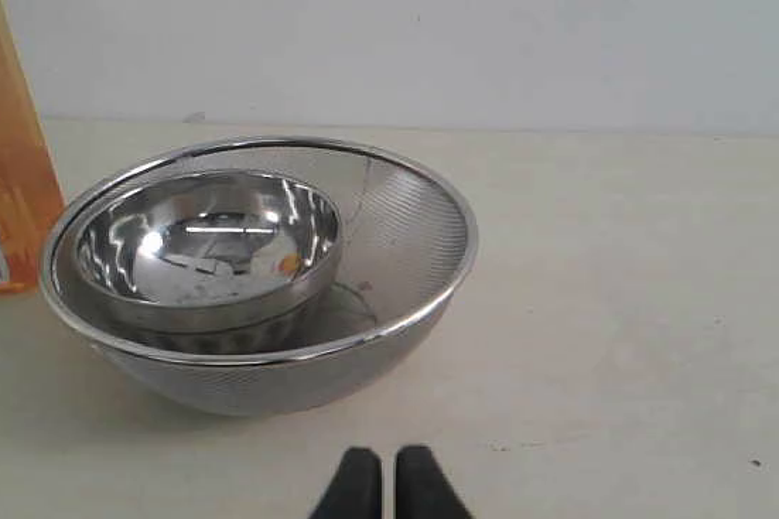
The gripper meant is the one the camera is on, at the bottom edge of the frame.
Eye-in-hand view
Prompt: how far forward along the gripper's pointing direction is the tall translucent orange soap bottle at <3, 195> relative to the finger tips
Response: That'd be 11.9 inches.

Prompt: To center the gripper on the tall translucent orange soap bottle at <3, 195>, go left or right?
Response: Confirmed: left.

